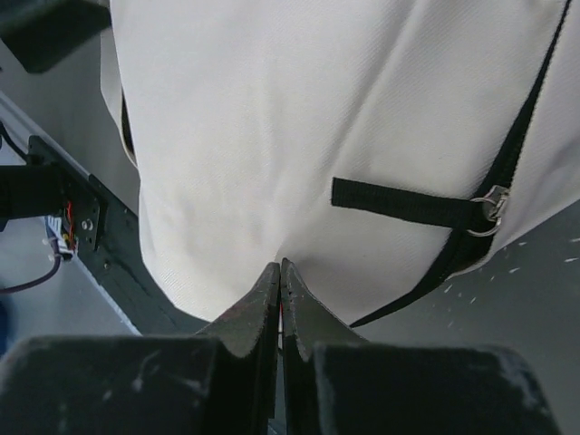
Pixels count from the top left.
Need to know the nearer one: the spot at pixel 126,289 or the spot at pixel 521,225.
Answer:
The spot at pixel 521,225.
If you measured straight from the spot at pixel 127,215 to the spot at pixel 89,267 with a ruler, what would you get, in cm?
Answer:
12.8 cm.
Can you measure the spot at pixel 308,254 to the spot at pixel 40,307, in cm?
Answer:
61.9 cm.
Which is the closer of the two, the spot at pixel 308,254 or the spot at pixel 127,215?
Answer:
The spot at pixel 308,254.
Tell me whether the spot at pixel 546,322 is closer to the camera than the spot at pixel 89,267.
Answer:
Yes.
Estimate depth: the spot at pixel 40,307. (in cm)
Answer:
58.6 cm.
What's the distance between the spot at pixel 521,225 and the spot at pixel 126,289, in cm?
Answer:
38.0 cm.
